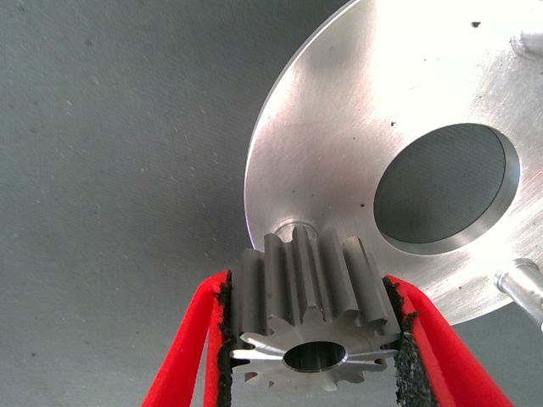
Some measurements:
grip width for the spur gear = 39 mm
range to the spur gear = 75 mm
